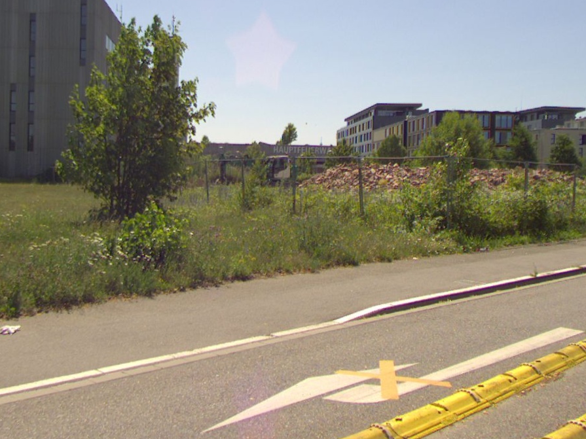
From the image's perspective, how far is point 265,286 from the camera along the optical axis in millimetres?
8806

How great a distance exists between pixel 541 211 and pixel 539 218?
0.58ft

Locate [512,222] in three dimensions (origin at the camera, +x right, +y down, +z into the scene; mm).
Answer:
(5276, 47, 16749)

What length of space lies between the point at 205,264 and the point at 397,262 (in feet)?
13.0

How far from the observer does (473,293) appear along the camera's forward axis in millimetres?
9372

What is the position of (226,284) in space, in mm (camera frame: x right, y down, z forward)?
(-913, 851, 8805)

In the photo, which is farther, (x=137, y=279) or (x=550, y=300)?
(x=550, y=300)

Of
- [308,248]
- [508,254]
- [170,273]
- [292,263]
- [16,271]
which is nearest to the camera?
[16,271]

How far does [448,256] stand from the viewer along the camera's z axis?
12874 millimetres

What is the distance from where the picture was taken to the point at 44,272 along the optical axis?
24.2 ft

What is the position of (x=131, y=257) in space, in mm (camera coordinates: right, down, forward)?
(-2259, 511, 8920)

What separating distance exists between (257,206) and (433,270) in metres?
10.1

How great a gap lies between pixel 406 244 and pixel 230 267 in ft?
15.0

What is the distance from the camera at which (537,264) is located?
37.4 ft

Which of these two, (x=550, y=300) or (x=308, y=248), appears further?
(x=308, y=248)

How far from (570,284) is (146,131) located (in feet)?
32.5

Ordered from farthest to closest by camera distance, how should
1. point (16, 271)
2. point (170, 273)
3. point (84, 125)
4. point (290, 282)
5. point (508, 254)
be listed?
point (84, 125)
point (508, 254)
point (290, 282)
point (170, 273)
point (16, 271)

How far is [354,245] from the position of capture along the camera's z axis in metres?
11.5

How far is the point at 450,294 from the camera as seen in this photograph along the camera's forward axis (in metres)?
8.94

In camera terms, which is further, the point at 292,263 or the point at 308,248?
the point at 308,248

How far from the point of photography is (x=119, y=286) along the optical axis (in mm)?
7866

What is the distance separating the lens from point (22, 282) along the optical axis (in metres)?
6.95

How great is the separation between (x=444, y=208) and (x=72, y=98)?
955 centimetres
